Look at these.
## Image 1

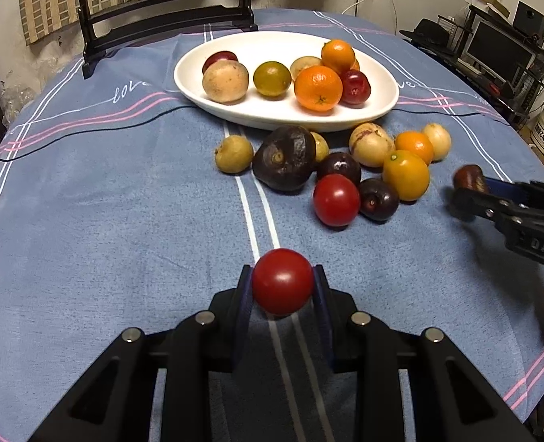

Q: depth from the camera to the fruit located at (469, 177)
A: roughly 14.8 cm
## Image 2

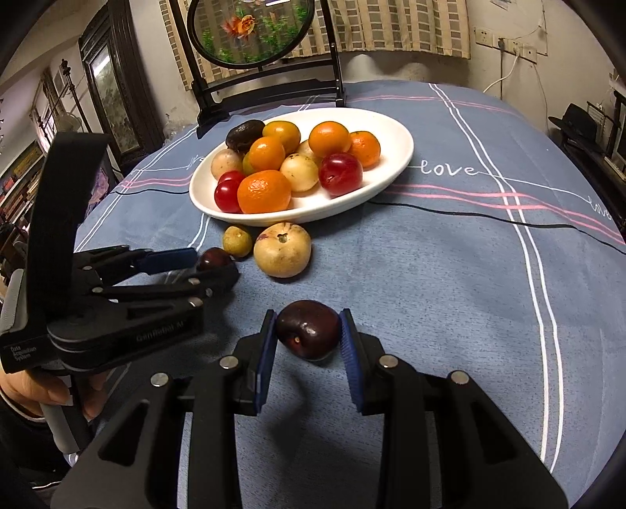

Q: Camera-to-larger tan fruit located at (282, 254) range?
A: roughly 15.6 cm
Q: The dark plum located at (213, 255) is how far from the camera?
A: roughly 16.9 cm
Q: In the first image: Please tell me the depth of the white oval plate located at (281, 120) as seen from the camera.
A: roughly 17.0 cm
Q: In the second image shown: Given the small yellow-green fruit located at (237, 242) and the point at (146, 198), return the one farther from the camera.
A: the point at (146, 198)
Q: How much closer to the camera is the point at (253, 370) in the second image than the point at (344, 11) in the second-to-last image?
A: 72.4 cm
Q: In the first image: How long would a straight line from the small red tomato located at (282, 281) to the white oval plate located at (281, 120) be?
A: roughly 11.9 cm
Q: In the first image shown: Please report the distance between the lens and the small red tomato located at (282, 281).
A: roughly 10.3 cm
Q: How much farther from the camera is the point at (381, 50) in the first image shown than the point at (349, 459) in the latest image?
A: 27.7 cm
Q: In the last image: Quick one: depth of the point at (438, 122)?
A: roughly 29.2 cm
